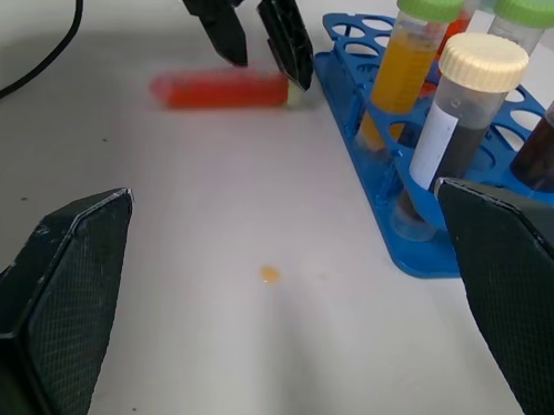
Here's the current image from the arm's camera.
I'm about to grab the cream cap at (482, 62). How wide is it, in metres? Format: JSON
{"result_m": 0.032}
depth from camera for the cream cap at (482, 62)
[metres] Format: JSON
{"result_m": 0.177}
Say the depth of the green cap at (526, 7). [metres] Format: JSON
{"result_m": 0.240}
